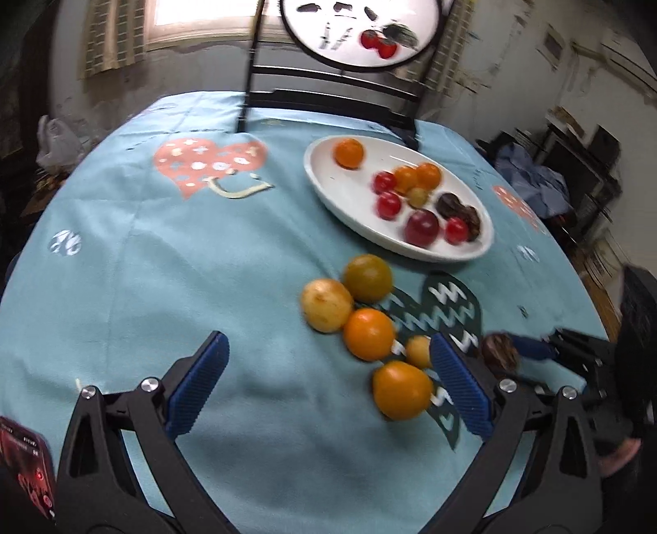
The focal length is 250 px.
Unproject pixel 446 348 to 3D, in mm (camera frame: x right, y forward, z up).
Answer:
(51, 96, -38)

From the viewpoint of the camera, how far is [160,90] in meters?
0.713

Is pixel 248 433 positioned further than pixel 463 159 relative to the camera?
No

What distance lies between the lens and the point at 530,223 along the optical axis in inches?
15.40

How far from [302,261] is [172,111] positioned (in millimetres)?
462

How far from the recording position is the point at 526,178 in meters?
0.872

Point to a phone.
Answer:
[24, 468]

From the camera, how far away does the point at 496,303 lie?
0.238 m

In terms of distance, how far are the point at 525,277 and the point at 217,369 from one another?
1.245 ft

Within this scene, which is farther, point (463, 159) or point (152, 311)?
point (463, 159)

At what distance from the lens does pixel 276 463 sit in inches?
4.40

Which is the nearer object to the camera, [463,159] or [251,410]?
[251,410]

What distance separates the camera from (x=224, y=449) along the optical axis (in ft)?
0.359

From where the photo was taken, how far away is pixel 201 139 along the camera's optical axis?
30.0 cm

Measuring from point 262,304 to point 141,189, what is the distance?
0.199 meters

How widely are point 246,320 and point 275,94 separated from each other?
0.421 m

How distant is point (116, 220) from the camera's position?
7.32 inches

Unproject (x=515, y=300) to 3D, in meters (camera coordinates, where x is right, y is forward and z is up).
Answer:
(0.230, 0.247, -0.049)
